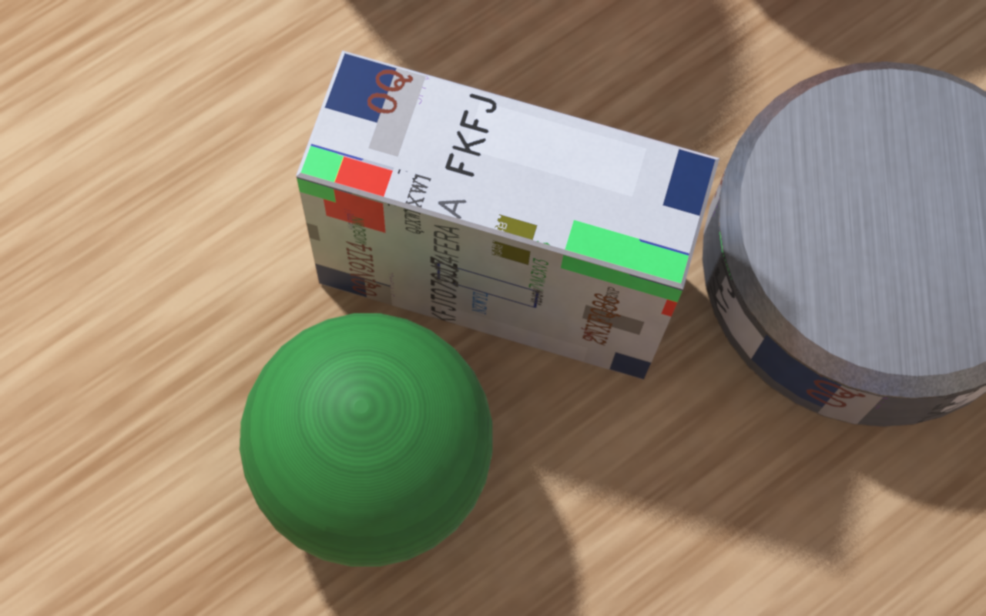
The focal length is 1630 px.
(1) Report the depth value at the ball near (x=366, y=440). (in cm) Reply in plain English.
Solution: Roughly 33.8 centimetres.
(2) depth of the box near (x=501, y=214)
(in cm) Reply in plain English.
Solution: It's 33.9 centimetres away.
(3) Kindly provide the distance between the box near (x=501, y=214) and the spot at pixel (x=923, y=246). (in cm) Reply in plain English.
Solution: About 10.6 centimetres, straight-line.
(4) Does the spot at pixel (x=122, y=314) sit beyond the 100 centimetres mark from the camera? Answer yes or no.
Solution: no
